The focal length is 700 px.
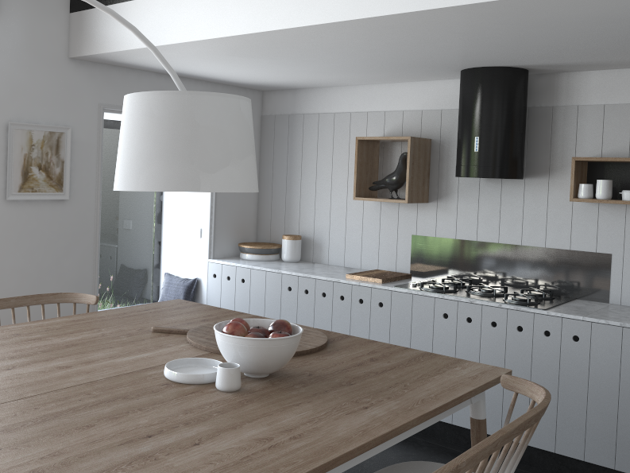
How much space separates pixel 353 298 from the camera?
476cm

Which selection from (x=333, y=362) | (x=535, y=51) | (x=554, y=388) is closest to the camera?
(x=333, y=362)

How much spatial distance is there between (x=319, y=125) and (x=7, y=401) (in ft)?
12.7

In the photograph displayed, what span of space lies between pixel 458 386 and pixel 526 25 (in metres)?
1.64

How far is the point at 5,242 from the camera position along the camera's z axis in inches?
165

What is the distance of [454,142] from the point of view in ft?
16.0

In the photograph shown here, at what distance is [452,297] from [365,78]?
66.2 inches

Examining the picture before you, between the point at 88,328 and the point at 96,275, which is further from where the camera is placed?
the point at 96,275

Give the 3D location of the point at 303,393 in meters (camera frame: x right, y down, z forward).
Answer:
(-0.04, 0.51, 2.30)

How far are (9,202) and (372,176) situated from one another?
2.51m

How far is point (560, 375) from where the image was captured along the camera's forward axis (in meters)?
3.97

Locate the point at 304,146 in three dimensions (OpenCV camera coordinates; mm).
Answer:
(-86, -728, 5664)

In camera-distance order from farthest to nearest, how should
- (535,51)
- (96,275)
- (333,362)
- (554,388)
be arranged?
(96,275)
(554,388)
(535,51)
(333,362)

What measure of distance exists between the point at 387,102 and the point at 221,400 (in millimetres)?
3451

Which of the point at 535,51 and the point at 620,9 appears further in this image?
the point at 535,51

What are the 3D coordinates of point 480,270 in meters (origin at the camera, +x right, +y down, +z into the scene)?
(1.11, 0.23, 4.82)

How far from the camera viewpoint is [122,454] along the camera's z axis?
5.74ft

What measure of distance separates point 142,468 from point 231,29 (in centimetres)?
245

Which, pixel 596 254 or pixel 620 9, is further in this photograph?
pixel 596 254

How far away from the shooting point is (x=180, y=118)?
1.96 m

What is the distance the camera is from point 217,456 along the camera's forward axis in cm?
177

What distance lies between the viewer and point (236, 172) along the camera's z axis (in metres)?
2.04

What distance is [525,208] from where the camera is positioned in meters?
4.61
